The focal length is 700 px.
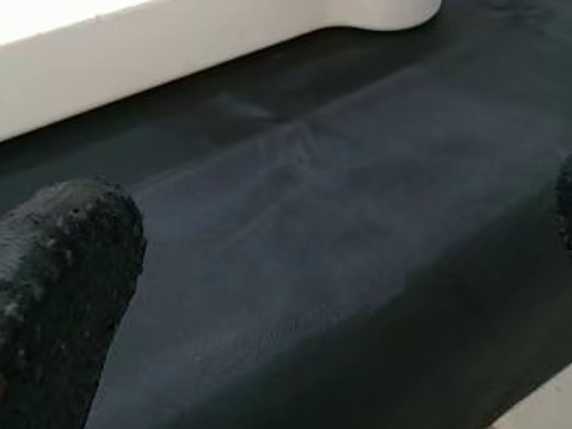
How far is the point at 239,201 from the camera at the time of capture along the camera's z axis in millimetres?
222

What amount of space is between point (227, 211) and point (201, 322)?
0.133 ft

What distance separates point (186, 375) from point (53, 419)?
0.354 feet

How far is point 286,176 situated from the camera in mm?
231

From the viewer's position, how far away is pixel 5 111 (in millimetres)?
232

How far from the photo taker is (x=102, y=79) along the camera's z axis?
24.5 centimetres

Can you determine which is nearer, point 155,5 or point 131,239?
point 131,239

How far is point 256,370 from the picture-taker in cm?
18.9

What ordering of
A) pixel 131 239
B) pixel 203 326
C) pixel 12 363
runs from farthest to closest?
pixel 203 326
pixel 131 239
pixel 12 363

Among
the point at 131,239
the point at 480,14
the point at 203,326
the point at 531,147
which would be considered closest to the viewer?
the point at 131,239

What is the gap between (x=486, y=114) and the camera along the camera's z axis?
0.825ft

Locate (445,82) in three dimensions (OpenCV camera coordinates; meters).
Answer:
(0.063, -0.052, 0.266)

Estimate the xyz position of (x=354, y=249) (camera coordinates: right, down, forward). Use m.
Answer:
(0.021, 0.010, 0.209)

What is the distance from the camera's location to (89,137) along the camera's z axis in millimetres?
244

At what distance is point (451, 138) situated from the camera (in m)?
0.24

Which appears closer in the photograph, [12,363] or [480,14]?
[12,363]

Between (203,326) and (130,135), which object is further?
(130,135)

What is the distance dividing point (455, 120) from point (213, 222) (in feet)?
0.32

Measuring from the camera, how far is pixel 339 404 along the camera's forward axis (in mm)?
200

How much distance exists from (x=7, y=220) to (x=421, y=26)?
0.822 feet

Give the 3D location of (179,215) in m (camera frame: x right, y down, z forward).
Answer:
(-0.033, 0.000, 0.218)

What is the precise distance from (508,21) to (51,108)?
0.638 ft

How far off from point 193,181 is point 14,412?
6.46 inches
